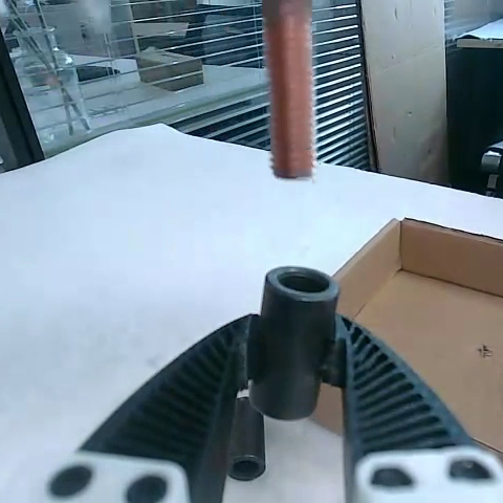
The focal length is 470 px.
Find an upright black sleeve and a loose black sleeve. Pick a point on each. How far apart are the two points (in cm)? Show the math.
Upright black sleeve: pixel (296, 335), depth ≈ 11.4 cm
Loose black sleeve: pixel (245, 452), depth ≈ 20.5 cm
Offset in the image plane ≈ 7.1 cm
Depth offset = 20.5 - 11.4 = 9.1 cm
Distance = sqrt(offset in the image plane^2 + depth offset^2) = sqrt(7.1^2 + 9.1^2) = 11.5 cm
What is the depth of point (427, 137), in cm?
138.9
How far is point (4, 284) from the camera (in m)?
0.349
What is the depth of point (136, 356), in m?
0.280
